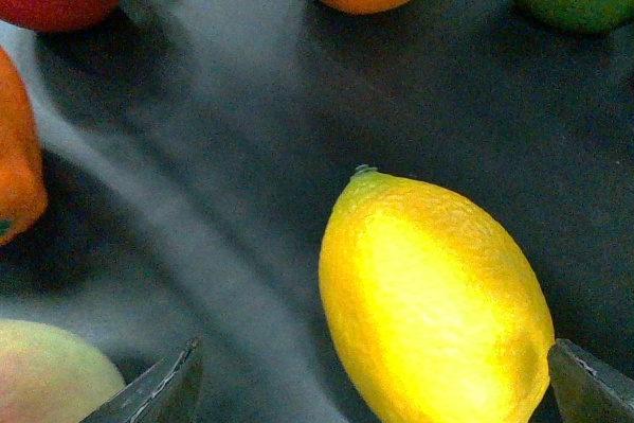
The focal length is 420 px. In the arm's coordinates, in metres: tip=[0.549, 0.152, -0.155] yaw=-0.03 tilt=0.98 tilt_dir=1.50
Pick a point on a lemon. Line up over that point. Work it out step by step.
Lemon: at (434, 312)
Spot straight below the gripper: (365, 364)
Error right in the picture ≈ 0.016 m
Error up in the picture ≈ 0.010 m
Picture right, in the arm's axes = (cos(yaw), sin(yaw)) = (cos(-0.03), sin(-0.03)) = (1.000, -0.030)
Picture up, in the arm's axes = (-sin(yaw), cos(yaw)) = (0.030, 1.000)
Move = error right · picture right + error up · picture up = 0.016 · (1.000, -0.030) + 0.010 · (0.030, 1.000) = (0.016, 0.010) m
Goal = tip + move = (0.549, 0.152) + (0.016, 0.010) = (0.565, 0.162) m
Length of the move = √(0.016² + 0.010²) = 0.019 m
Lined up to begin with (within 0.02 m)? 0.019 < 0.02, so yes
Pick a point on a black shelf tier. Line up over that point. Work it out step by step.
Black shelf tier: at (213, 212)
Spot straight below the gripper: (365, 364)
Error right in the picture ≈ -0.059 m
Error up in the picture ≈ 0.074 m
Picture right, in the arm's axes = (cos(yaw), sin(yaw)) = (cos(-0.03), sin(-0.03)) = (1.000, -0.030)
Picture up, in the arm's axes = (-sin(yaw), cos(yaw)) = (0.030, 1.000)
Move = error right · picture right + error up · picture up = -0.059 · (1.000, -0.030) + 0.074 · (0.030, 1.000) = (-0.057, 0.076) m
Goal = tip + move = (0.549, 0.152) + (-0.057, 0.076) = (0.492, 0.228) m
Length of the move = √((-0.057)² + 0.076²) = 0.095 m
Lined up to begin with (within 0.02 m)? 0.095 ≥ 0.02, so no
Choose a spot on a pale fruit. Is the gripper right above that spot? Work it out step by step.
Pale fruit: at (42, 393)
Spot straight below the gripper: (365, 364)
Error right in the picture ≈ -0.081 m
Error up in the picture ≈ -0.010 m
Picture right, in the arm's axes = (cos(yaw), sin(yaw)) = (cos(-0.03), sin(-0.03)) = (1.000, -0.030)
Picture up, in the arm's axes = (-sin(yaw), cos(yaw)) = (0.030, 1.000)
Move = error right · picture right + error up · picture up = -0.081 · (1.000, -0.030) + (-0.010) · (0.030, 1.000) = (-0.081, -0.008) m
Goal = tip + move = (0.549, 0.152) + (-0.081, -0.008) = (0.468, 0.144) m
Length of the move = √((-0.081)² + (-0.008)²) = 0.081 m
Lined up (within 0.02 m)? 0.081 ≥ 0.02, so no
